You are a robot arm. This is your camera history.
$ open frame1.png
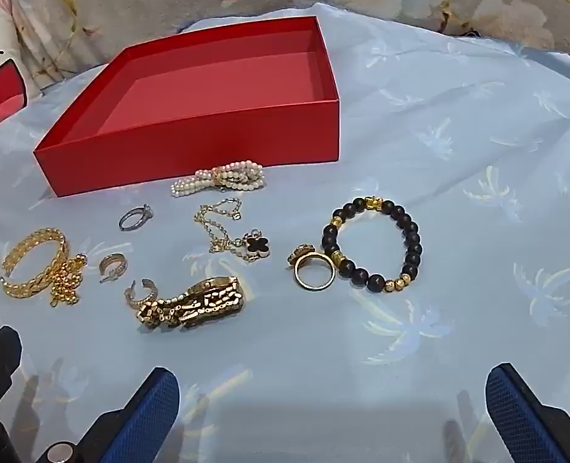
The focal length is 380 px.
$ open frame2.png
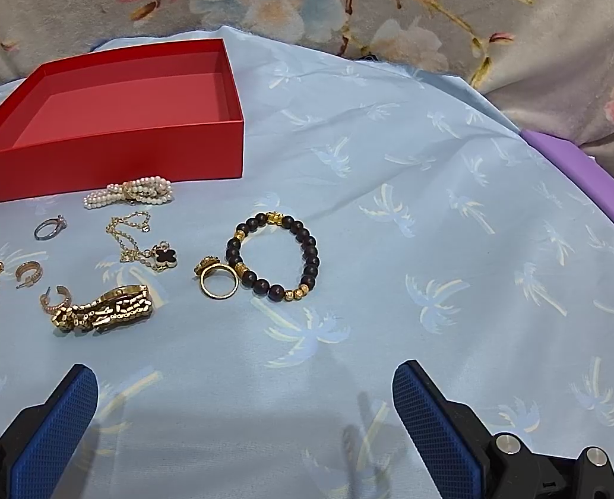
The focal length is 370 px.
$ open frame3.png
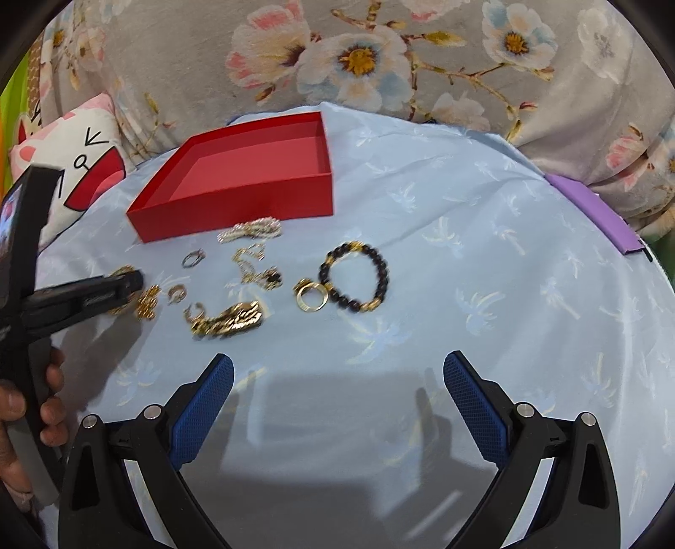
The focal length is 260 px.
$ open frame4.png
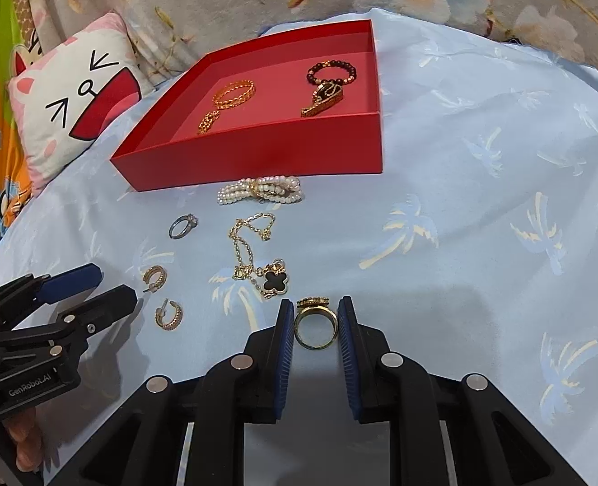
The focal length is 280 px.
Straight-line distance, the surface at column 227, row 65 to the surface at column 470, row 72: 0.329 metres.
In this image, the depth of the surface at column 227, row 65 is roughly 0.348 metres.
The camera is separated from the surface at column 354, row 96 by 0.243 metres.
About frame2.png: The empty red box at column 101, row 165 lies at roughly 0.235 metres from the camera.
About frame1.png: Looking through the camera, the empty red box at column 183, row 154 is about 0.267 metres away.
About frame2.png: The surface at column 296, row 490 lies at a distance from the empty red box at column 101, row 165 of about 0.244 metres.
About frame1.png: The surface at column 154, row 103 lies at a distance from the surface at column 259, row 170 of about 0.210 metres.
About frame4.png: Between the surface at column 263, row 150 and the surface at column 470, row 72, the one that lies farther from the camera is the surface at column 470, row 72.
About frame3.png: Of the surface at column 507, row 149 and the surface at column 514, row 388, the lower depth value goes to the surface at column 514, row 388.
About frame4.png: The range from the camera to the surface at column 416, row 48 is 0.255 metres.
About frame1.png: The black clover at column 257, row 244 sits 0.210 metres from the camera.
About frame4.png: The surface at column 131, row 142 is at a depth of 0.238 metres.
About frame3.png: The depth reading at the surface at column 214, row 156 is 0.393 metres.
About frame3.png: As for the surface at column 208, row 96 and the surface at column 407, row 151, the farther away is the surface at column 208, row 96.
